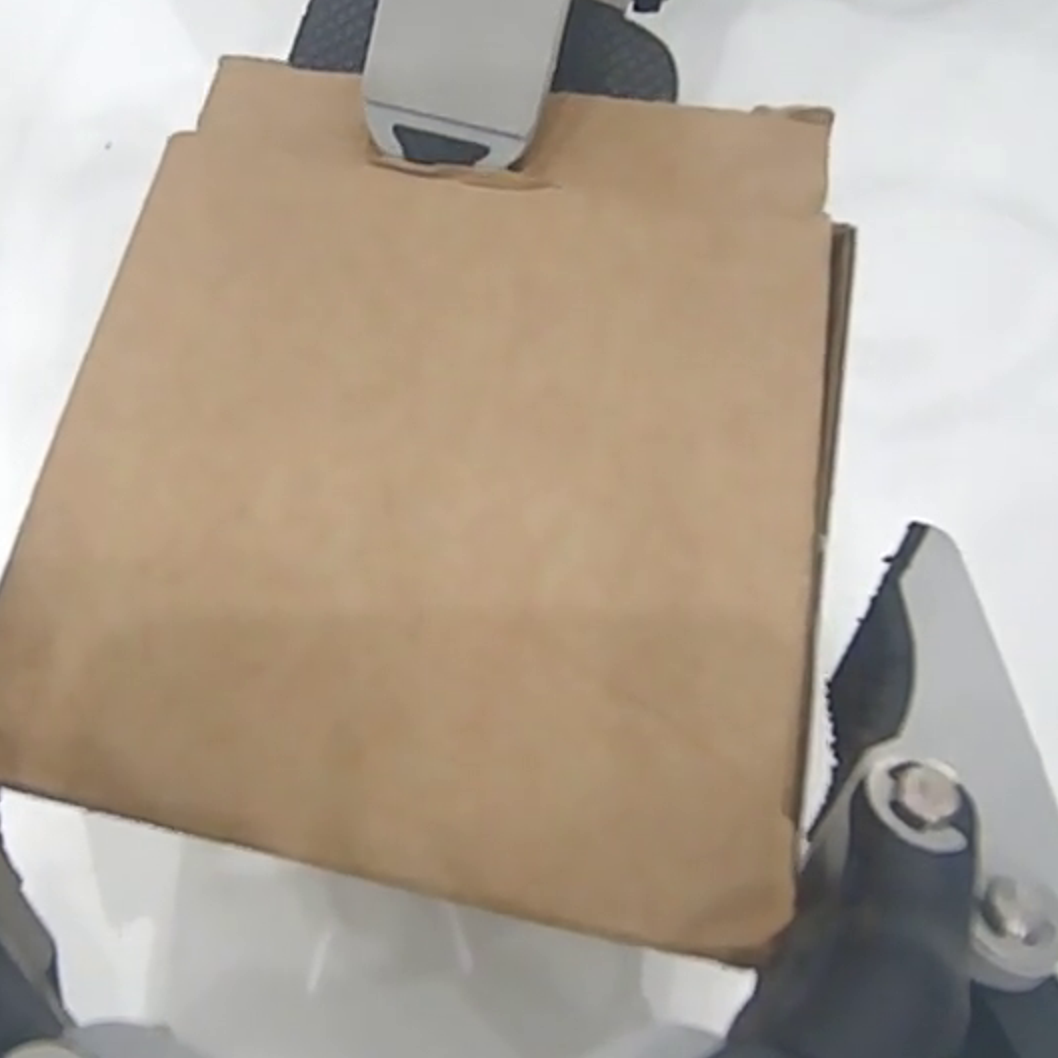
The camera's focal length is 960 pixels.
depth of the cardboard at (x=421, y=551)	4 inches
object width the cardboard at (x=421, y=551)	3 inches
